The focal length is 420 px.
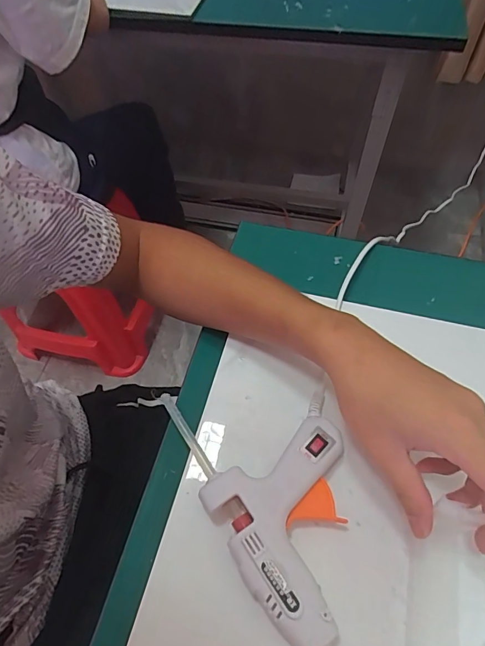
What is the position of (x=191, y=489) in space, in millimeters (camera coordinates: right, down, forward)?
(-38, 124, 304)

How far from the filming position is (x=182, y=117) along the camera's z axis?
1.602 metres

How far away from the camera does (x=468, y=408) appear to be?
0.232 meters

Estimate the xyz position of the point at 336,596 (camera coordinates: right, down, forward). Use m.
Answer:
(0.062, 0.183, 0.272)

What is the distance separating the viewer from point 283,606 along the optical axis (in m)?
0.247

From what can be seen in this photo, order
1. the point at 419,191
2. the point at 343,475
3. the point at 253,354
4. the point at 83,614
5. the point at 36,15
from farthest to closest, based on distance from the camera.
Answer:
1. the point at 419,191
2. the point at 36,15
3. the point at 83,614
4. the point at 253,354
5. the point at 343,475

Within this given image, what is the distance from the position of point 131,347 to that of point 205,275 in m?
0.885

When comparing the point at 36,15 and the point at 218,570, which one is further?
the point at 36,15

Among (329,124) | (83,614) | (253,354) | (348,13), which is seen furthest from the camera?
(329,124)

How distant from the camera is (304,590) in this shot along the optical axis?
0.829 ft

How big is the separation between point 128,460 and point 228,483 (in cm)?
26.5

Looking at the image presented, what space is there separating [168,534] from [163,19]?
802 mm

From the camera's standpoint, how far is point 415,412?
23.7cm

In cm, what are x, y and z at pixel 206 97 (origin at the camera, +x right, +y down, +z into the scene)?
(-12.4, -75.5, 143.4)

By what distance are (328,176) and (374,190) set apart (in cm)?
32.1

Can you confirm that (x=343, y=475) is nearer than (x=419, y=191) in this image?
Yes

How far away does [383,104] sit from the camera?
0.808 m

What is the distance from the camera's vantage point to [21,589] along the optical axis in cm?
35.2

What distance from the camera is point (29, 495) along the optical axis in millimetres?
355

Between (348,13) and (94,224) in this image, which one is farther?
(348,13)

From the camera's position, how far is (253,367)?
361 mm

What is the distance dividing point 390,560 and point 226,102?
4.704 feet

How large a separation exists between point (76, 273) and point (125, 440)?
26.5 centimetres
